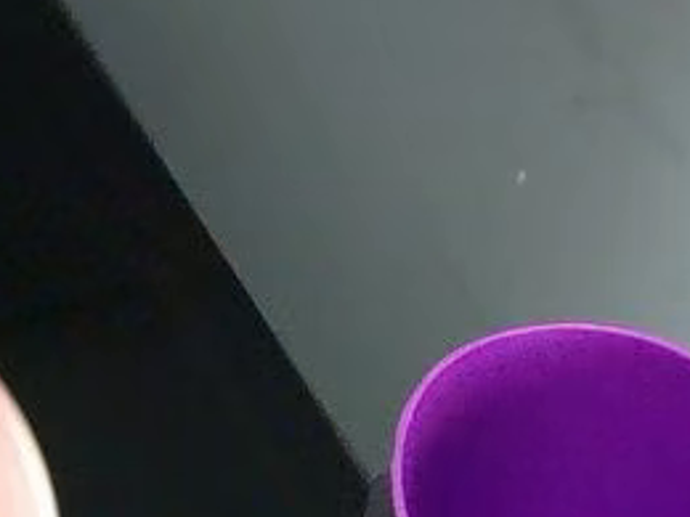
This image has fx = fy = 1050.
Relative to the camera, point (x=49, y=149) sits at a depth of 18 in.
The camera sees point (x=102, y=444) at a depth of 15 in.
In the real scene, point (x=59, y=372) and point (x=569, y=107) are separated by 17 in, point to point.
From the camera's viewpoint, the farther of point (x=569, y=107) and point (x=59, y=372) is point (x=569, y=107).
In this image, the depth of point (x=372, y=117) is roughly 31 in.
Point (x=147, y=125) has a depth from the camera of 36 in.
